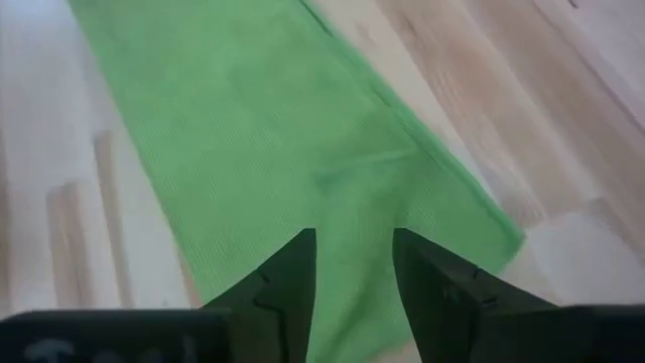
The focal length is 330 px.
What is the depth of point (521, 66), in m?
0.191
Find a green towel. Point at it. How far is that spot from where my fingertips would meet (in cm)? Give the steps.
Where the fingertips would meet: at (355, 238), depth ≈ 10.9 cm
Green towel: at (285, 147), depth ≈ 20.3 cm
Ahead = object depth - fingertip depth = 20.3 - 10.9 = 9.4 cm
Right of the fingertips ≈ -3.4 cm
Down from the fingertips ≈ -4.0 cm
Straight-line distance = √(ahead² + right² + down²) = √(9.4² + (-3.4)² + (-4.0)²) = 10.8 cm
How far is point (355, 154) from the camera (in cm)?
19.2
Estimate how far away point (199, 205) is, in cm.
20.9
